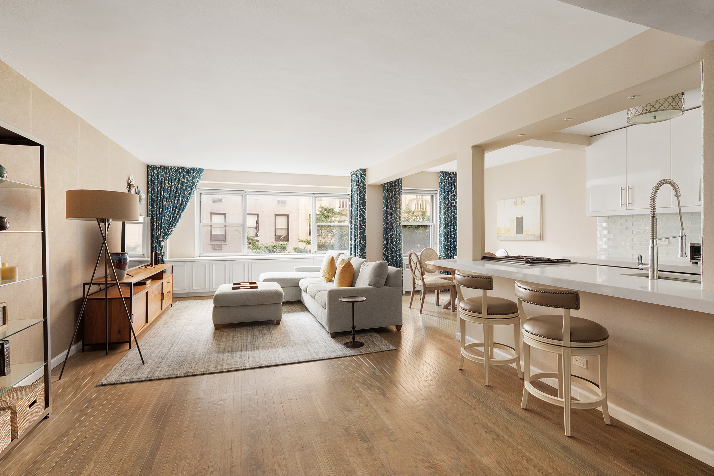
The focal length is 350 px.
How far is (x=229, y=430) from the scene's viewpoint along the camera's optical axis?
222 centimetres

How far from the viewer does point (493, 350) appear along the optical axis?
137 inches

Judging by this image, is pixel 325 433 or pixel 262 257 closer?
pixel 325 433

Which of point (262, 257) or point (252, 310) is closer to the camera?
point (252, 310)

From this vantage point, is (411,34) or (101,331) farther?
(101,331)

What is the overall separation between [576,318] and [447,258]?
5.23 m

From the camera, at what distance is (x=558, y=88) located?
273 cm

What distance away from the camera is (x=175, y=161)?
5.93 m

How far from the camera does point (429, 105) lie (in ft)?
11.1

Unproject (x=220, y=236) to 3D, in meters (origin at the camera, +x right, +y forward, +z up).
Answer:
(-2.77, 7.13, 0.04)

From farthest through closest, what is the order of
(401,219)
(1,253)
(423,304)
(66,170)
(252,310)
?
(401,219) > (423,304) > (252,310) > (66,170) > (1,253)

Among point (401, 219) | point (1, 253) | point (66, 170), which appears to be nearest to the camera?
point (1, 253)

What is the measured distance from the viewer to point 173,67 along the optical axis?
101 inches

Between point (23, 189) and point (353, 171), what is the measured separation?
196 inches

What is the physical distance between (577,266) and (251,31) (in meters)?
3.19

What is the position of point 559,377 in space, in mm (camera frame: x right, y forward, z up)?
(1367, 2369, -942)

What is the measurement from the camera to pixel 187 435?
2154 millimetres

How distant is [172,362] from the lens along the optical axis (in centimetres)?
332

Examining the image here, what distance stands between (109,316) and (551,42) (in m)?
4.60

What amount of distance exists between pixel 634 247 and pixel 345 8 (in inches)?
176

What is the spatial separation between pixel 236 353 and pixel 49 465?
1.76 m

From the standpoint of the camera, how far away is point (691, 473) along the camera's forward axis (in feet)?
5.84

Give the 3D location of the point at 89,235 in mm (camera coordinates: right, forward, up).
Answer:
(-3034, 3973, 24)
